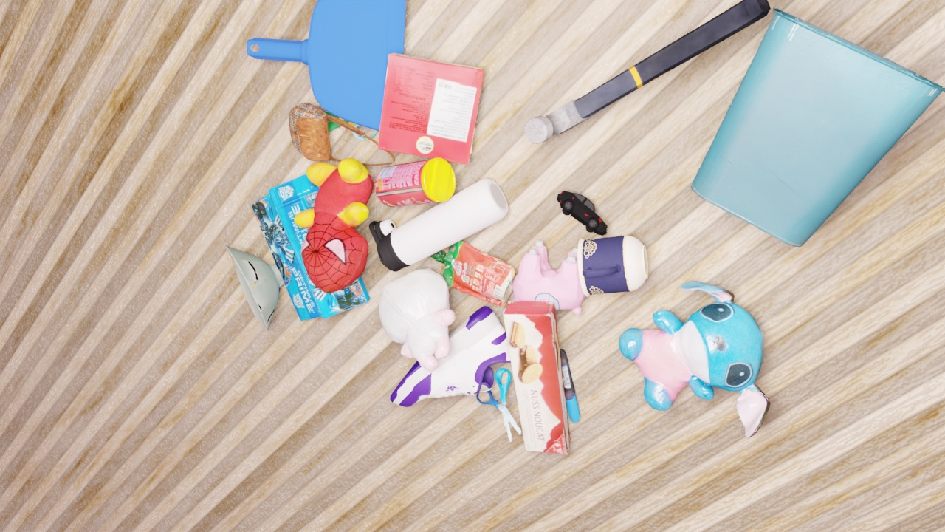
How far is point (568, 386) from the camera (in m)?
1.091
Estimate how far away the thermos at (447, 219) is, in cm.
108.1
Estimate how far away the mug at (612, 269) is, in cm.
97.1
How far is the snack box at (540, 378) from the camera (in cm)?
106.0
